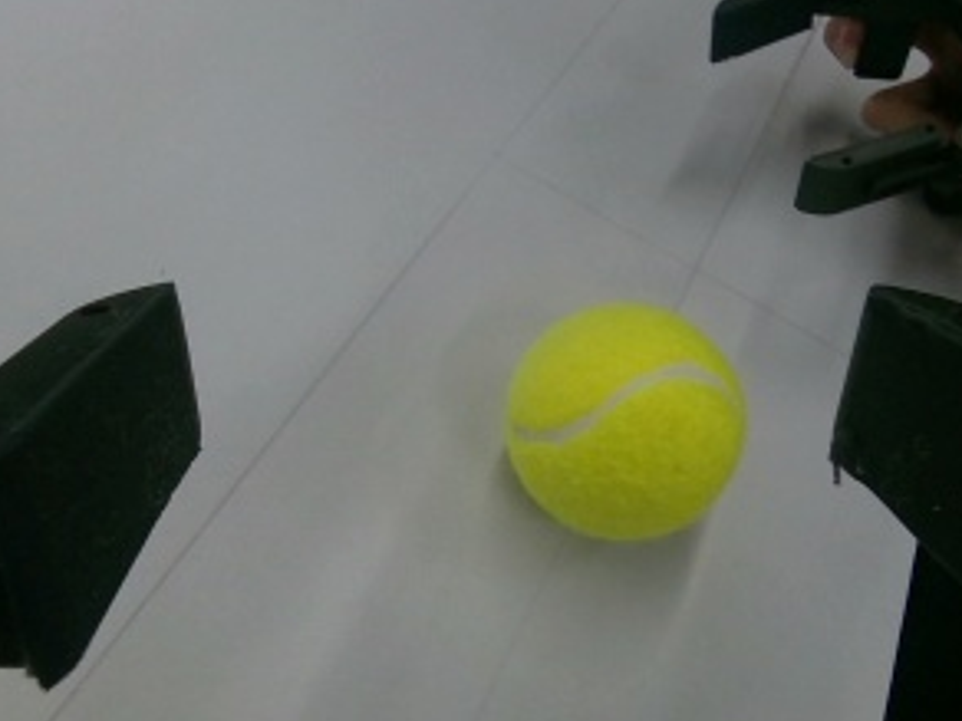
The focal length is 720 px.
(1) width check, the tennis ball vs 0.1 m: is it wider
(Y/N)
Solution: N
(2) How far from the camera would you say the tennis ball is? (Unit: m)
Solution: about 0.175 m
